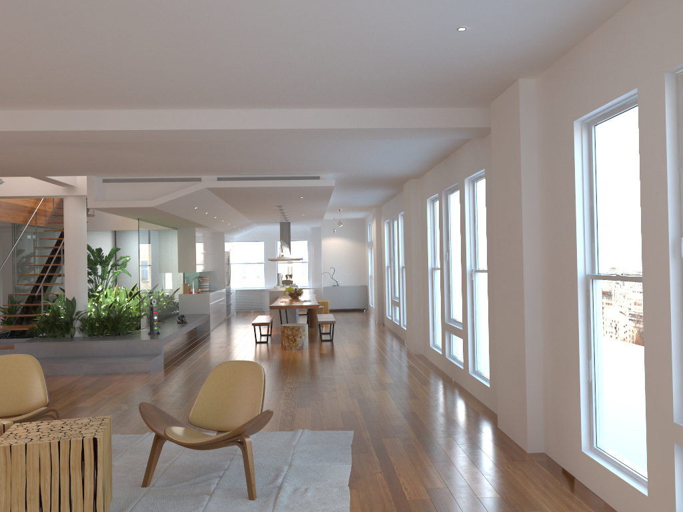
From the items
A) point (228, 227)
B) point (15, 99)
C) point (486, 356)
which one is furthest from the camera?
point (228, 227)

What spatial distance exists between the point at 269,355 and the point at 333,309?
8.44m

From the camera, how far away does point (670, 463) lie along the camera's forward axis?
113 inches

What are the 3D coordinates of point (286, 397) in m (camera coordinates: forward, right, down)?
(6.41, -0.60, 1.53)

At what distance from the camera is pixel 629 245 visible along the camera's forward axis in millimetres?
3398

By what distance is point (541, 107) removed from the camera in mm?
4329

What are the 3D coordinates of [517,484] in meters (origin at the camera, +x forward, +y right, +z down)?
(3.80, 1.13, 1.47)

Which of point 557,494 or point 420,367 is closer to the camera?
point 557,494

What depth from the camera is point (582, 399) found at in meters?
3.80

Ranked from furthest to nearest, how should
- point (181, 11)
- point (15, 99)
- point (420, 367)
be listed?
1. point (420, 367)
2. point (15, 99)
3. point (181, 11)

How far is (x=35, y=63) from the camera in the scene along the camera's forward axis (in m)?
3.87

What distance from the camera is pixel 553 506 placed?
3.46 metres

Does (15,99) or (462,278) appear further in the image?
(462,278)

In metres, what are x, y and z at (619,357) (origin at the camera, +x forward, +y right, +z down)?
(3.46, 1.63, 0.59)

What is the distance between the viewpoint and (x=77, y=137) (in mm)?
5317

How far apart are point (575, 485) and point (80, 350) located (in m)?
7.16

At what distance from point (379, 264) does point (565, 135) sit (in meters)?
9.99

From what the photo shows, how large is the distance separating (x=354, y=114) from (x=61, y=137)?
2.63m

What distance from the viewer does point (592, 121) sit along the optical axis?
377cm

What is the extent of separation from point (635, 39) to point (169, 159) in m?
5.27

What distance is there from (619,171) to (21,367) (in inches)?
187

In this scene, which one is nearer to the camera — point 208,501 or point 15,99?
point 208,501

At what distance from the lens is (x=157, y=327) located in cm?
934
